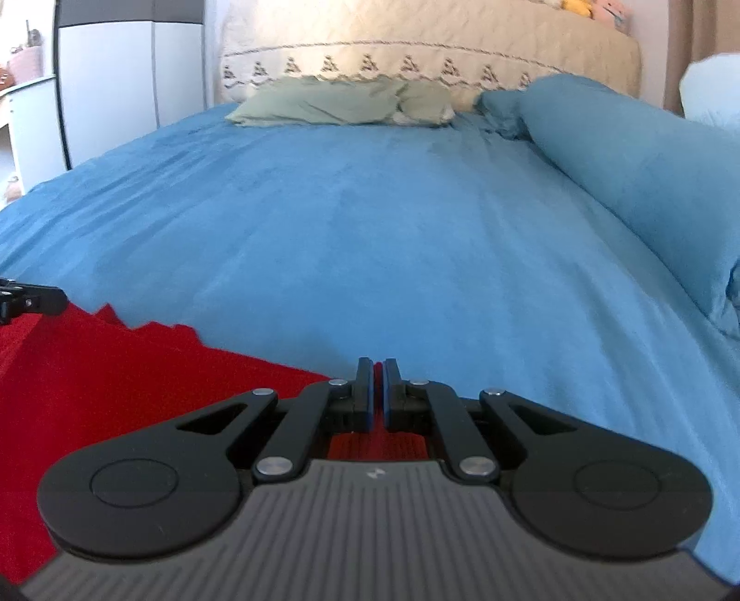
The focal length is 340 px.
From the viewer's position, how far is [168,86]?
41.95 inches

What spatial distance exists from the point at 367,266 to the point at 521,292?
10.7 cm

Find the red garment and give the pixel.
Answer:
[116, 384]

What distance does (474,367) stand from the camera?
6.67 inches

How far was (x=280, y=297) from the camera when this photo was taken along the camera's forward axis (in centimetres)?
20.3

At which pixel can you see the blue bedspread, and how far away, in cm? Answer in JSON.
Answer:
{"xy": [393, 222], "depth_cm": 29.0}

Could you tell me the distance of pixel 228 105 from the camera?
1.142 metres

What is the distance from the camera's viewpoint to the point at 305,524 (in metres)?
0.044

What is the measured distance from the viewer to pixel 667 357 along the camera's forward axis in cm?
16.2

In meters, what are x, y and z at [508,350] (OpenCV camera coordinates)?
(0.074, 0.032, 0.179)

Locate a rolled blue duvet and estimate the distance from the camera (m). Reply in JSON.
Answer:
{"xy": [648, 176], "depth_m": 0.271}

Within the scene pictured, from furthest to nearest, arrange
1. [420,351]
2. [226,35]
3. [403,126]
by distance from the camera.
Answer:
[226,35]
[403,126]
[420,351]

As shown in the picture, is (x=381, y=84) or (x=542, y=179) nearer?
(x=542, y=179)

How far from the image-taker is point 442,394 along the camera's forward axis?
0.292ft

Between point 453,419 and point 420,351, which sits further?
point 420,351

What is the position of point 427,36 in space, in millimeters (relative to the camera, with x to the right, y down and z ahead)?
(194, -929, 991)

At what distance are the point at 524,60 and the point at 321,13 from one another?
791mm

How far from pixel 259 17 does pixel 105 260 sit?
4.602 ft

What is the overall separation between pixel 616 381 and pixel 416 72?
1.240 m

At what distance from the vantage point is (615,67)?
866 mm
